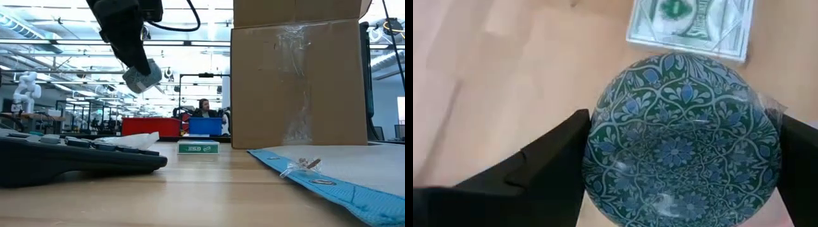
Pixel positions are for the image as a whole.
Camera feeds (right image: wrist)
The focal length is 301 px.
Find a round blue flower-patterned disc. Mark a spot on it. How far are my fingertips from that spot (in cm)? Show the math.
Where the fingertips would meet: pixel (678, 128), depth ≈ 11.0 cm
Round blue flower-patterned disc: pixel (681, 149), depth ≈ 8.6 cm
Forward = object depth - fingertip depth = 8.6 - 11.0 = -2.4 cm
Right of the fingertips ≈ -0.1 cm
Down from the fingertips ≈ 0.2 cm
Total distance = √(forward² + right² + down²) = √((-2.4)² + (-0.1)² + 0.2²) = 2.4 cm
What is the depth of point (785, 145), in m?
0.087
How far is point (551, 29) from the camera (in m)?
0.257
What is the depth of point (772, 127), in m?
0.088
